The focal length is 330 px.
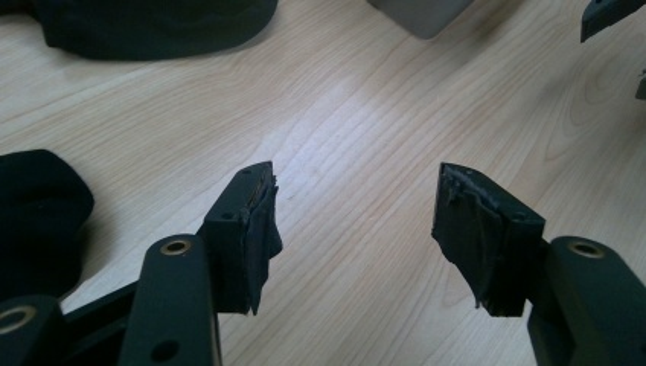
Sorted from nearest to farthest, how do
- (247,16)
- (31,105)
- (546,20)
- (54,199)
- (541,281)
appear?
(541,281)
(54,199)
(31,105)
(247,16)
(546,20)

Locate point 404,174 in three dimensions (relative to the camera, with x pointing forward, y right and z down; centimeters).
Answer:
(19.4, 4.8, -0.5)

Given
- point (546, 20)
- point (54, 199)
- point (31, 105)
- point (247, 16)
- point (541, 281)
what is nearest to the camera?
point (541, 281)

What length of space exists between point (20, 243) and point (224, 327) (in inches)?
3.53

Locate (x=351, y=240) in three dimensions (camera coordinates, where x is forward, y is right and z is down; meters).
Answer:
(0.172, 0.015, 0.030)

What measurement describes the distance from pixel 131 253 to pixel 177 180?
4.0 cm

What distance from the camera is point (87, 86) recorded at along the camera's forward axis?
174 mm

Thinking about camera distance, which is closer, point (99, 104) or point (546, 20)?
point (99, 104)

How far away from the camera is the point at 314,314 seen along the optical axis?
155mm

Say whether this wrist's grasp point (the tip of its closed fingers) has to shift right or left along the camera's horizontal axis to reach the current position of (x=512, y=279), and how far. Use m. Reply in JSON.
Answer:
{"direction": "right", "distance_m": 0.033}

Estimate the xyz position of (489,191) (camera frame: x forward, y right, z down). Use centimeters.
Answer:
(8.2, 4.1, 0.2)

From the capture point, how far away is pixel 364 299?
0.16 m

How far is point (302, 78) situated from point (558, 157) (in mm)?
180

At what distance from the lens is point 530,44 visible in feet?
0.86

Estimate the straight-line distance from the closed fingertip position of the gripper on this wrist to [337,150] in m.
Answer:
0.08

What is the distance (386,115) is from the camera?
20.7cm

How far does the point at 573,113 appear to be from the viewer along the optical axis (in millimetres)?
243

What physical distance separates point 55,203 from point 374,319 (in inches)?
6.05

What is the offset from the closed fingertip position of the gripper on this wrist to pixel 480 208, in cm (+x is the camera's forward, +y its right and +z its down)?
(-3.1, 2.9, 0.4)

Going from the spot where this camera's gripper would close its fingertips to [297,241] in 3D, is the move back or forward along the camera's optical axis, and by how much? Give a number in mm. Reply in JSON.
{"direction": "forward", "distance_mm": 55}

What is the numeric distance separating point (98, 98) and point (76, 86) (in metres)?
0.01

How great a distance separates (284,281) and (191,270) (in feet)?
0.33

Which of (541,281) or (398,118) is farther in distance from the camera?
(398,118)

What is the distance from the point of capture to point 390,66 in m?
0.22

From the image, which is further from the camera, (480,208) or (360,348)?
(360,348)

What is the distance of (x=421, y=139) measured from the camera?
0.673 ft

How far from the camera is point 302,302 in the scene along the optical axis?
0.513ft
